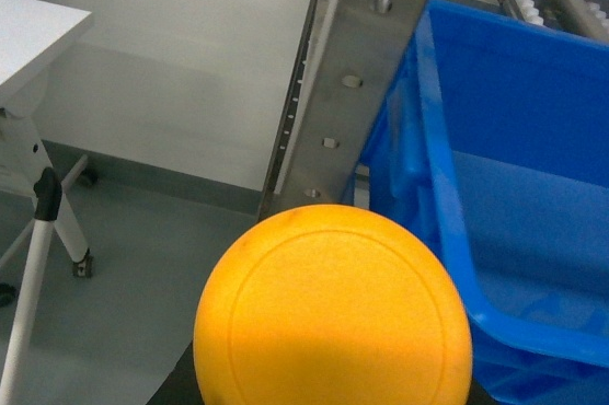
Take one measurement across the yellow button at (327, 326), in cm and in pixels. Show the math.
True size ≈ 4.1 cm
Edges: (194, 326), (468, 326)
Size in the image = 468 − 194 = 274 px
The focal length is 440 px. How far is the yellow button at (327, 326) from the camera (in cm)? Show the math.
Depth = focal length × true size / size in the image = 440 × 4.1 / 274 = 6.6 cm
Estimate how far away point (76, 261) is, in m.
1.12
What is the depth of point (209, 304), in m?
0.07
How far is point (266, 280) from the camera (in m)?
0.07
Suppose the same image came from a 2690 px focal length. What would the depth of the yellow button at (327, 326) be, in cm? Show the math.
Depth = focal length × true size / size in the image = 2690 × 4.1 / 274 = 40.3 cm
